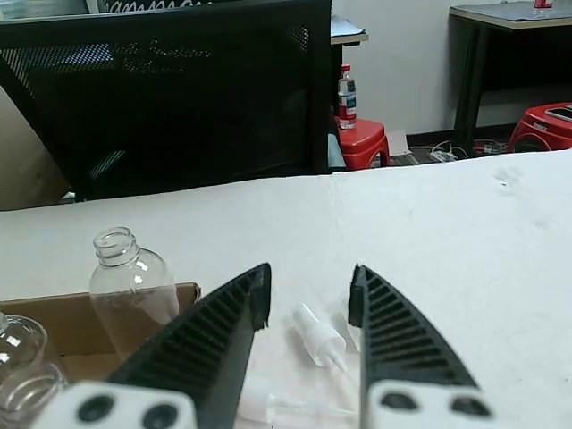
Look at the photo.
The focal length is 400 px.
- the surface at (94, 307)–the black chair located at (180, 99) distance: 15 in
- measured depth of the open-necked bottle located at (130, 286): 8 in
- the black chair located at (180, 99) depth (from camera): 21 in
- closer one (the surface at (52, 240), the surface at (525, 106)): The surface at (52, 240)
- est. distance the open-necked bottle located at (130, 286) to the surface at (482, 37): 62 in
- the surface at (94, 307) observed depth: 8 in
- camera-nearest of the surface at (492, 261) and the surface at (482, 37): The surface at (492, 261)
